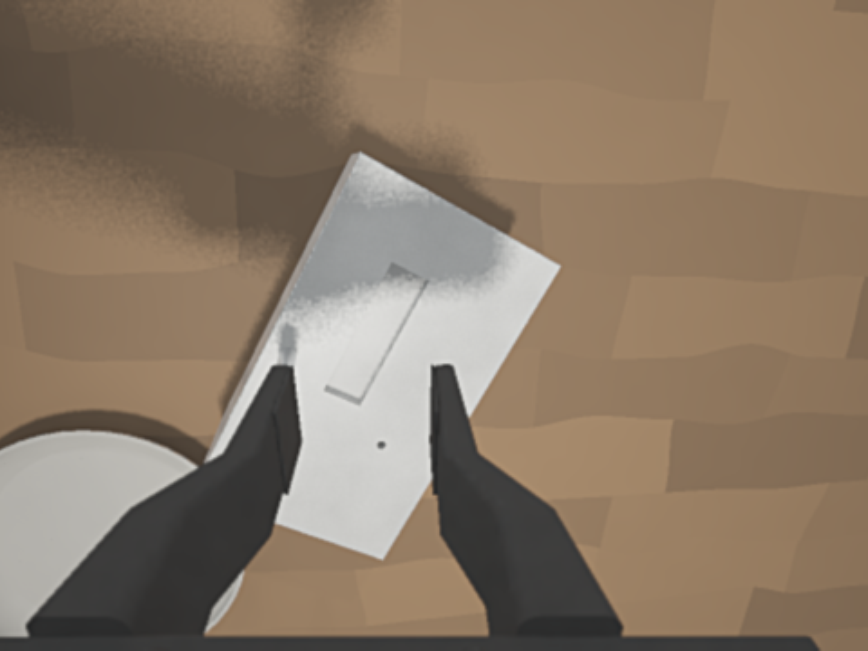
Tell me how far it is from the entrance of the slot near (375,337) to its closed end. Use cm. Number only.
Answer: 0.5
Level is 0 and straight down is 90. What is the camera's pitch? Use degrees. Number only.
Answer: 69
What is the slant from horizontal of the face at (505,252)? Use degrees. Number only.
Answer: 0
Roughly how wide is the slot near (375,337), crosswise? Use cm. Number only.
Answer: 1.7
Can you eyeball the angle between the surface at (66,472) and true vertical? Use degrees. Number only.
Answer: 90
